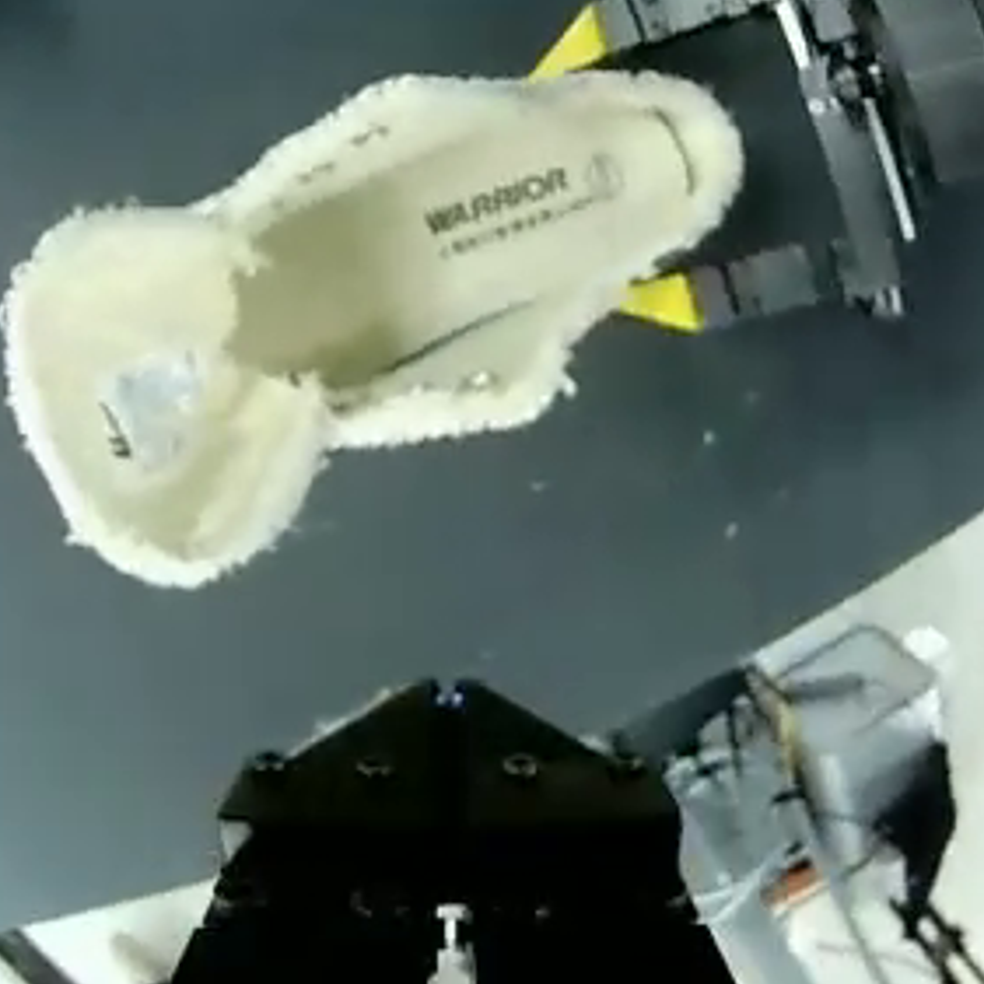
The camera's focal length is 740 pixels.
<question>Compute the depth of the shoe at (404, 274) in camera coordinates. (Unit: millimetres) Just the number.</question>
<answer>255</answer>
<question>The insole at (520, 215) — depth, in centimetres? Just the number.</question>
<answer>25.4</answer>
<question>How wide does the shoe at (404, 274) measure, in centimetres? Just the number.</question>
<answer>8.8</answer>
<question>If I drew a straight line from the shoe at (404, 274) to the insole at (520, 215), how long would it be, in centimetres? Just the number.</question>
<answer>4.6</answer>
